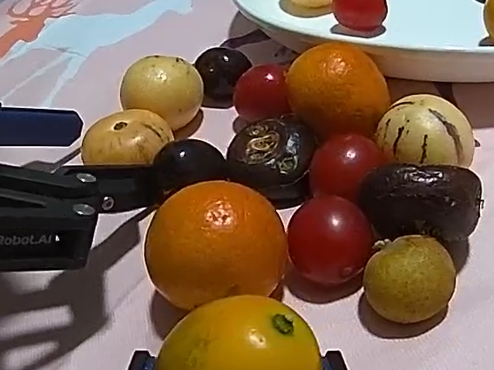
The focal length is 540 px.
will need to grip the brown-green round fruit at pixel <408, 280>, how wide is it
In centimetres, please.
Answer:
2.9 cm
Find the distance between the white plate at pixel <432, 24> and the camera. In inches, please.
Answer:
11.5 in
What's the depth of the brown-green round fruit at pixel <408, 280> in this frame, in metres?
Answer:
0.154 m
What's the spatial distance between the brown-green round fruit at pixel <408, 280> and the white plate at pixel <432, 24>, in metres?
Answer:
0.207 m
